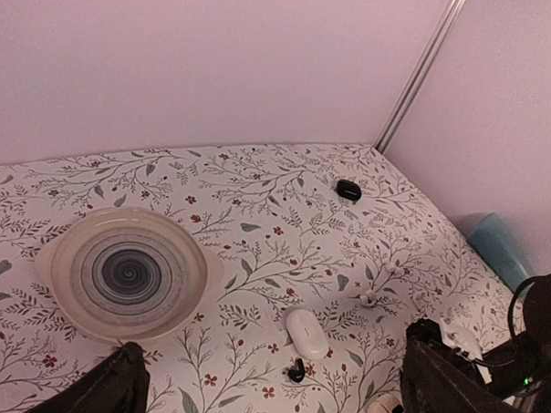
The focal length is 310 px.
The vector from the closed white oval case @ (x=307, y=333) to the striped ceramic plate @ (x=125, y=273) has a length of 0.219 m.
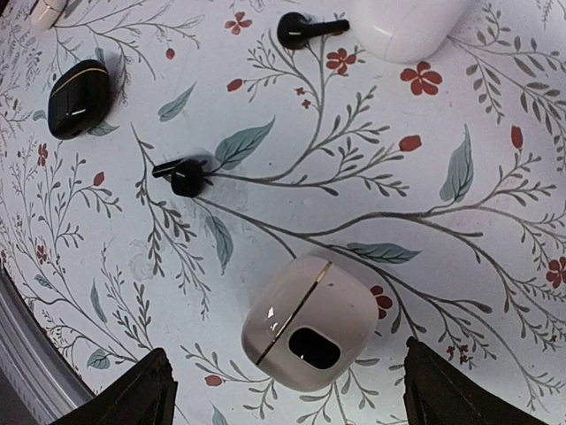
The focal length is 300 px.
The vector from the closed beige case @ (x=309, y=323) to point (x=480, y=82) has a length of 0.119 m.
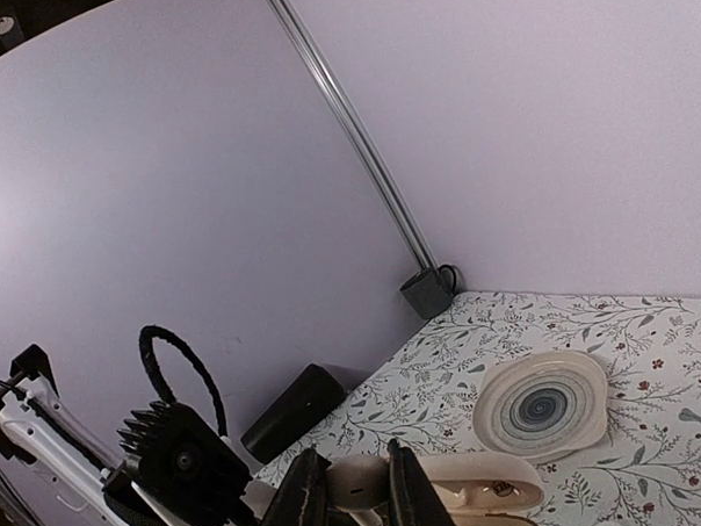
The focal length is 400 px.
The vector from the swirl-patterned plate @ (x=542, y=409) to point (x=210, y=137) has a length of 0.708 m.
